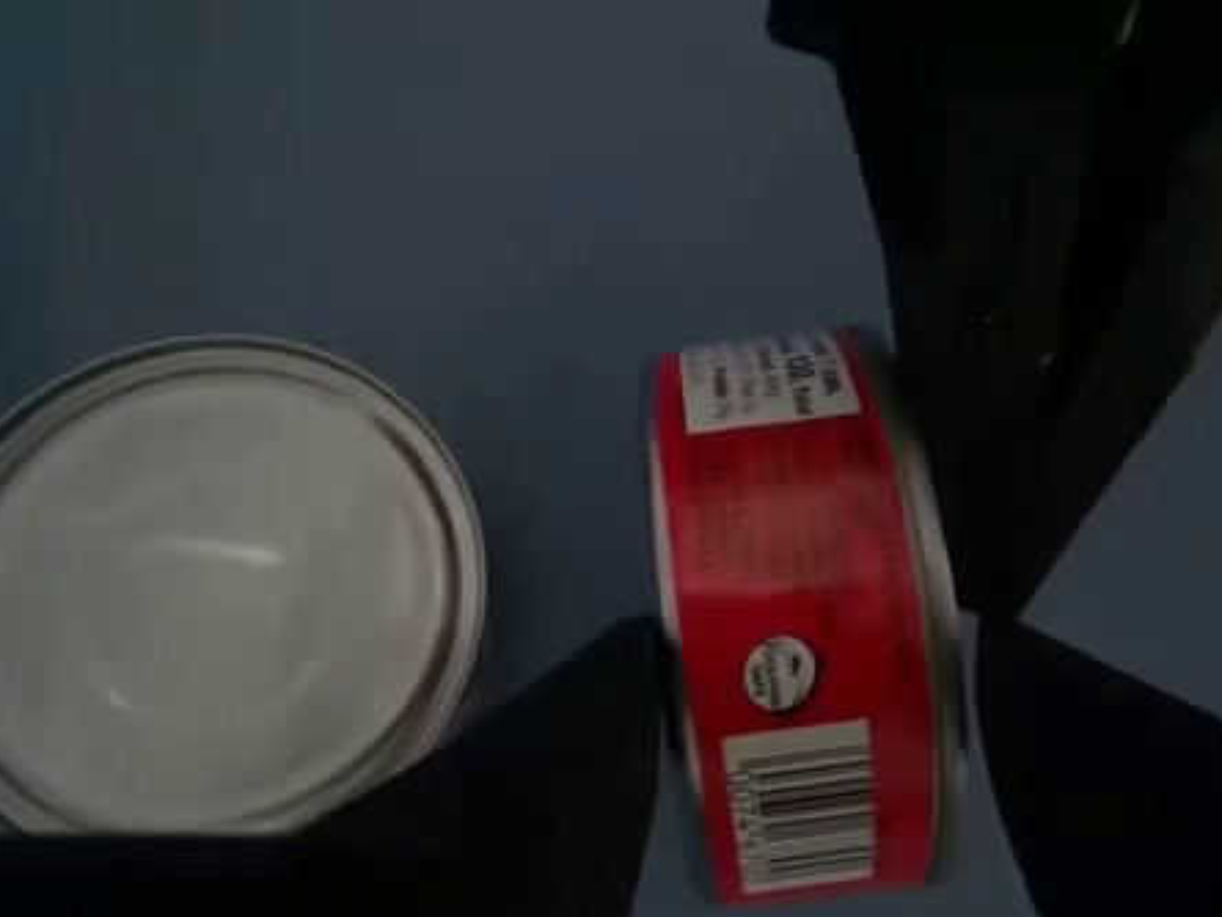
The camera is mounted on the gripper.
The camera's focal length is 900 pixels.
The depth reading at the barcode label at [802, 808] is 101 mm.
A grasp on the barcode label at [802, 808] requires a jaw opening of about 16 mm.
